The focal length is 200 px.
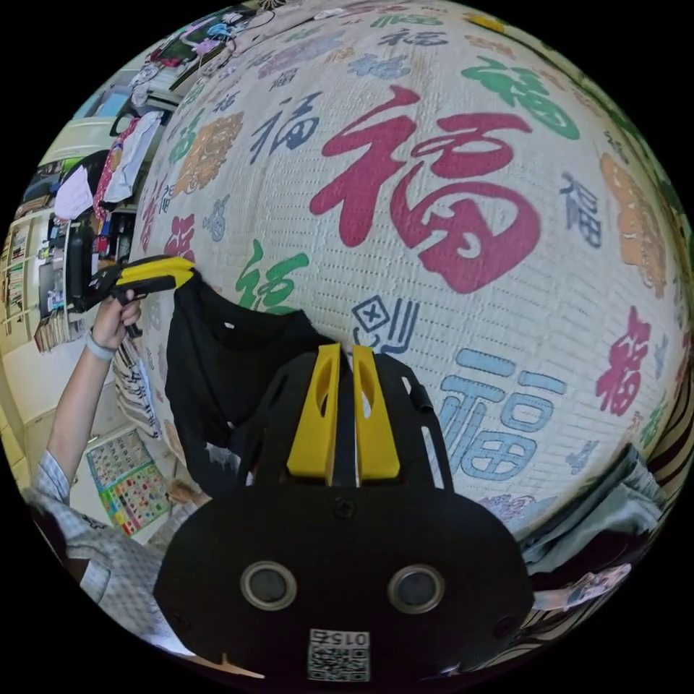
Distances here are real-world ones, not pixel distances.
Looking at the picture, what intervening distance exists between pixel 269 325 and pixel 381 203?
14.9cm

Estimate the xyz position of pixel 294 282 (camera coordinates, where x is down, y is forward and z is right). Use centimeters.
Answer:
(-6.3, 17.3, -4.6)

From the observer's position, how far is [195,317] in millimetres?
240

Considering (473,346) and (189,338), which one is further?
(189,338)

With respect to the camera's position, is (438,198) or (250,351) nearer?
(438,198)

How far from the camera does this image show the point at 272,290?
0.184 m

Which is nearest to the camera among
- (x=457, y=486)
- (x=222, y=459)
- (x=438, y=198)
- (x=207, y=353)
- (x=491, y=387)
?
(x=438, y=198)

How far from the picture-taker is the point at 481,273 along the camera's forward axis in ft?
0.391

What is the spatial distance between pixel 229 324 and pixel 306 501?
8.74 inches

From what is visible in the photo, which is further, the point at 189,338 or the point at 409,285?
the point at 189,338

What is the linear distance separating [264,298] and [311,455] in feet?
0.557

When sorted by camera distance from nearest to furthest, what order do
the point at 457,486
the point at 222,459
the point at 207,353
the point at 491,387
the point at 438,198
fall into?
the point at 438,198, the point at 491,387, the point at 457,486, the point at 207,353, the point at 222,459

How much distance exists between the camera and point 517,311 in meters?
0.116

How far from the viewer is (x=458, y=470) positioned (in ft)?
0.539

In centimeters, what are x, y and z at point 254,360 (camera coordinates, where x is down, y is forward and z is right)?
(0.9, 21.1, -10.0)

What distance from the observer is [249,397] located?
0.233 m

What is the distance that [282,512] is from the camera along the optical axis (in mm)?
42

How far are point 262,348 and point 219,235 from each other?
153mm

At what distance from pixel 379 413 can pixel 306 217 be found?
0.550ft

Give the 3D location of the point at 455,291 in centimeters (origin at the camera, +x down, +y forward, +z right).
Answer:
(-4.3, 12.9, 7.9)

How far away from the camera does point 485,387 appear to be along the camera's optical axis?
0.455 ft

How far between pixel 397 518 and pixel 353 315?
14.1 centimetres

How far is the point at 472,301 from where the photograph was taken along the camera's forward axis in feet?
0.416
